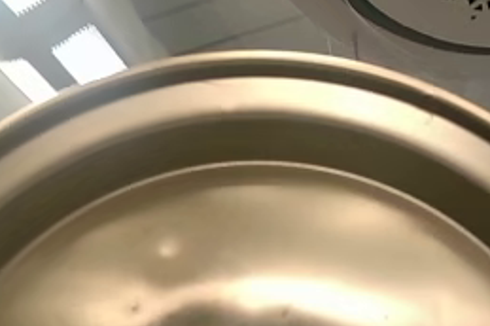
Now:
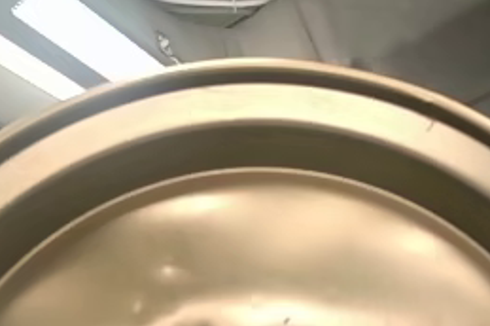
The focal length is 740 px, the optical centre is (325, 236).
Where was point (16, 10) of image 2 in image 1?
[55, 49]
